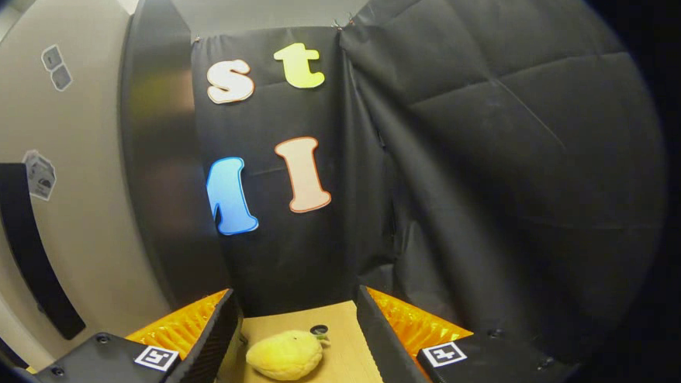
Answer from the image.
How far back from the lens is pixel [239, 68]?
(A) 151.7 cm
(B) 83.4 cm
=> B
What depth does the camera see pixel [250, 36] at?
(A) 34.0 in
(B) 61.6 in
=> A
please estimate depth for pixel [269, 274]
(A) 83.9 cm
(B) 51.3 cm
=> A
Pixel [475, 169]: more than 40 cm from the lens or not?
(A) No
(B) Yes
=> B
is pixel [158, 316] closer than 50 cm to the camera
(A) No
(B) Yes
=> B
